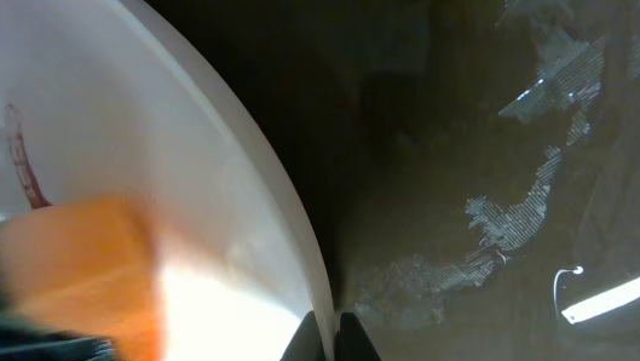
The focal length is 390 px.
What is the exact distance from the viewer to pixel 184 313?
0.407 feet

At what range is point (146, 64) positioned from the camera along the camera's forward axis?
95 mm

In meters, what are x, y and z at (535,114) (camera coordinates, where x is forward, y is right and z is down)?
(0.072, 0.040, -0.012)

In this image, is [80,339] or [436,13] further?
[80,339]

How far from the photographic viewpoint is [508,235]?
0.084m

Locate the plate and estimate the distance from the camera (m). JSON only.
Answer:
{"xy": [189, 153], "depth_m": 0.101}

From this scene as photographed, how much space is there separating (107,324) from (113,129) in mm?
51

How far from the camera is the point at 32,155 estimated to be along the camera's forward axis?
0.403 ft

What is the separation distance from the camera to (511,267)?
0.285 feet

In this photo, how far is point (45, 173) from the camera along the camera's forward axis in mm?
124

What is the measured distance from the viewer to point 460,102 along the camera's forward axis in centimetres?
7.6

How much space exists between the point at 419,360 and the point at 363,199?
0.172ft

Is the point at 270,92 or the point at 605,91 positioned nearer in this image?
the point at 605,91

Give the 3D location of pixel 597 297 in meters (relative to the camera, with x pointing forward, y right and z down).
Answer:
(0.083, 0.061, 0.026)

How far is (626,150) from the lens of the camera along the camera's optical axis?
6.9 centimetres

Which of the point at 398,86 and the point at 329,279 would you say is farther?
the point at 329,279

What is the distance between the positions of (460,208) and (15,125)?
12.8 cm
